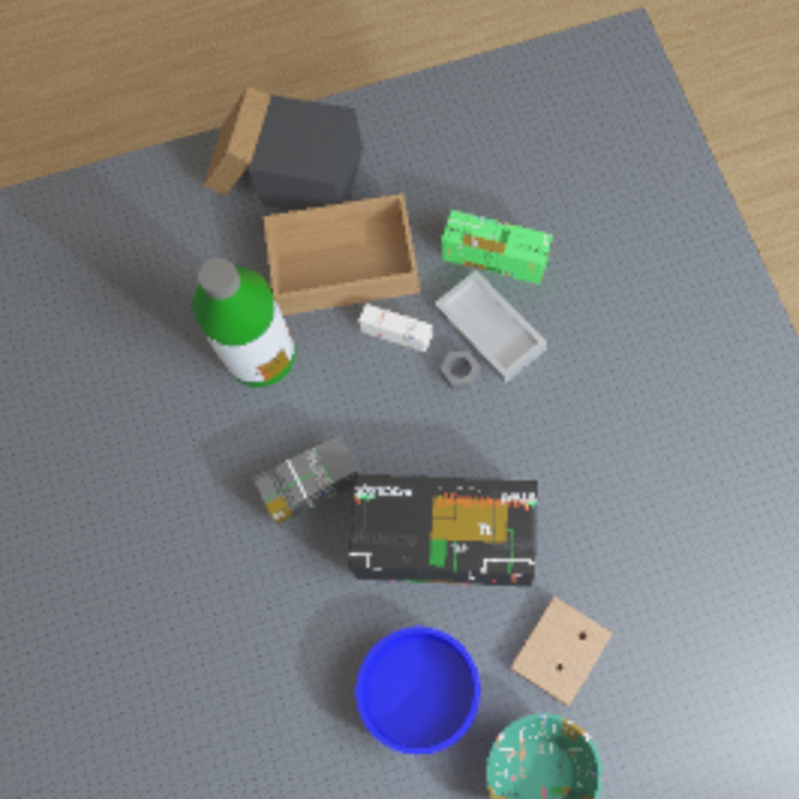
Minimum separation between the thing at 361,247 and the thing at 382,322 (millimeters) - 15 millimeters
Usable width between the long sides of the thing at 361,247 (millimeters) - 79 millimeters
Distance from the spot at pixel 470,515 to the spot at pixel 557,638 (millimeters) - 130 millimeters
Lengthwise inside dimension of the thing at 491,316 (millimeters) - 89 millimeters
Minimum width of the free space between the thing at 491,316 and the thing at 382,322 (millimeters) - 19 millimeters
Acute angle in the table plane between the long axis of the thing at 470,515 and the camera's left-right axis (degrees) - 4°
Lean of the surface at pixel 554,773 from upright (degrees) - 89°
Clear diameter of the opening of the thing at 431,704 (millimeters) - 92 millimeters
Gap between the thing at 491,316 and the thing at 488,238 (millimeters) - 10 millimeters
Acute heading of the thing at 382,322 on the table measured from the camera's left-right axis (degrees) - 20°
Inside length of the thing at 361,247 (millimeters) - 127 millimeters
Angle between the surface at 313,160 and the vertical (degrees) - 90°
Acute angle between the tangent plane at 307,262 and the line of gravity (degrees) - 90°
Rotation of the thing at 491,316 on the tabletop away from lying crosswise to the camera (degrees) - 50°
